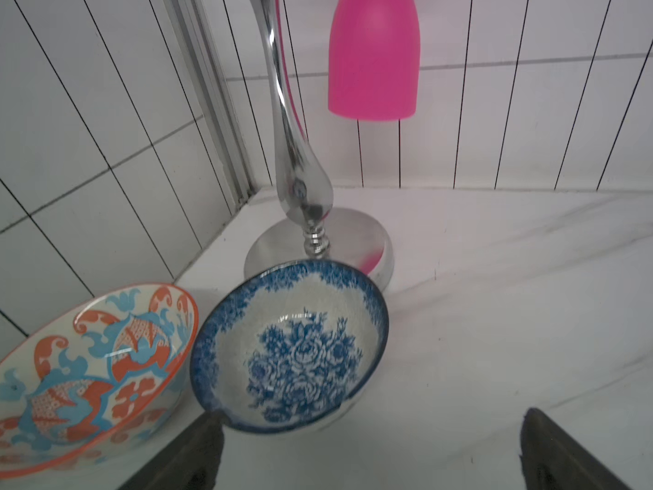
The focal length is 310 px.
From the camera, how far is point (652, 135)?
330 millimetres

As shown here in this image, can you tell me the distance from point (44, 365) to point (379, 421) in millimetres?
228

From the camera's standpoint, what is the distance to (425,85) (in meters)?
0.378

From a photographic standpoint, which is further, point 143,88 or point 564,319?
point 143,88

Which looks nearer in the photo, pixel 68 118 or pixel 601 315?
pixel 601 315

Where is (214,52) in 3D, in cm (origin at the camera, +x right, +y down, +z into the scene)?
(-14.8, -24.2, 43.2)

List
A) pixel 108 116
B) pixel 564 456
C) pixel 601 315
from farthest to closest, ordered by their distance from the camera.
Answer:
pixel 108 116 → pixel 601 315 → pixel 564 456

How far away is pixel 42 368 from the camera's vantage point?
22.7cm

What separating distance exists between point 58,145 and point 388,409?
341mm

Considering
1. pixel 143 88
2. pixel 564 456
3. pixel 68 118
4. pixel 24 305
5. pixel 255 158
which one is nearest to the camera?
pixel 564 456

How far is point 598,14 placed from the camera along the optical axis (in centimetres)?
29.2

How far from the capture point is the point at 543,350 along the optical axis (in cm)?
21.0

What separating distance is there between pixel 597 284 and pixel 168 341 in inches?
14.09

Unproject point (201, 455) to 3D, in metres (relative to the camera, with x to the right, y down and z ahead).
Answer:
(-0.033, 0.053, 0.086)

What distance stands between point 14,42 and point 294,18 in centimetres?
26.0

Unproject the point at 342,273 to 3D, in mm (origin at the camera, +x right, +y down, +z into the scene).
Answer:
(13, 20, 236)

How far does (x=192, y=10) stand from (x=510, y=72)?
39.3cm

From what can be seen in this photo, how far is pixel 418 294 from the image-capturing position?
0.871ft

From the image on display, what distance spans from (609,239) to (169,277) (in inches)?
19.55

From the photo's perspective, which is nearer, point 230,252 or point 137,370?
point 137,370

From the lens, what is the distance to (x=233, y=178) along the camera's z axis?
0.504 metres

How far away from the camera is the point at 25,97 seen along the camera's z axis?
0.270 m

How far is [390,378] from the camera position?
211 mm
